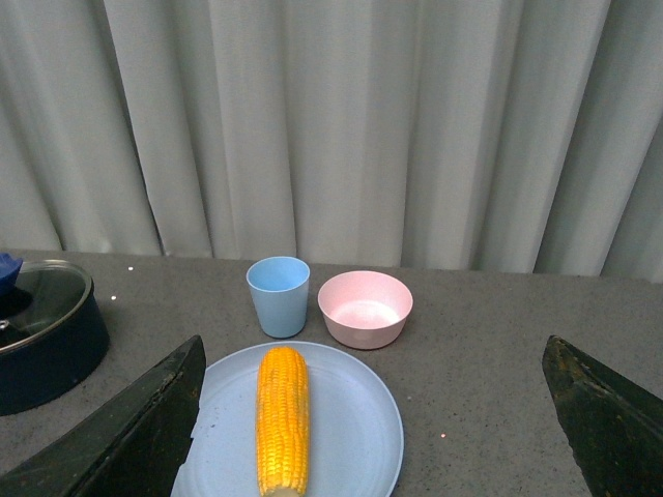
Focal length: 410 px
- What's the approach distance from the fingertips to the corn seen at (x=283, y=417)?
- I'd say 17.0 cm.
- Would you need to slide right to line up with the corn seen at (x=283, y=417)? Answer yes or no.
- no
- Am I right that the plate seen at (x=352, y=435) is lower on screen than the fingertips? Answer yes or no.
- Yes.
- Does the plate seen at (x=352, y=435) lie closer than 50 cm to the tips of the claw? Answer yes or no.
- yes
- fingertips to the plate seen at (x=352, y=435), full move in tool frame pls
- Move 1.2 cm right, 28.3 cm down and 18.2 cm forward.
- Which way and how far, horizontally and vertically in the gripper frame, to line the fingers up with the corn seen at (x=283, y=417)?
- In the gripper frame, pointing the fingers straight at the corn seen at (x=283, y=417) calls for a shift of 5.2 cm left and 24.3 cm down.
